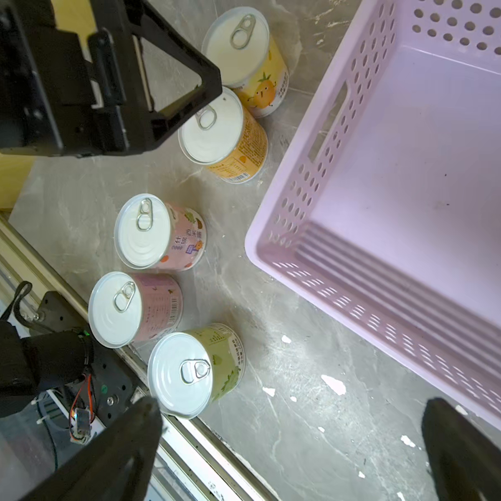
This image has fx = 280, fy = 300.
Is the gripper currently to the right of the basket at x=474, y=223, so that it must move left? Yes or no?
no
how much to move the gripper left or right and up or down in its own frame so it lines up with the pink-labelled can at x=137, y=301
6.1 in left and 3.4 in down
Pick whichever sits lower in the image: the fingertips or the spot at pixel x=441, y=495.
the spot at pixel x=441, y=495
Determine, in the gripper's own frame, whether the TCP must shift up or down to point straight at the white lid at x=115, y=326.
down
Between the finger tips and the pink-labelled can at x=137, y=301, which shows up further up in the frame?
the pink-labelled can at x=137, y=301
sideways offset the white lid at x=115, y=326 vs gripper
7.1 in left
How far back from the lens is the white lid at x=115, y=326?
approximately 11.7 in
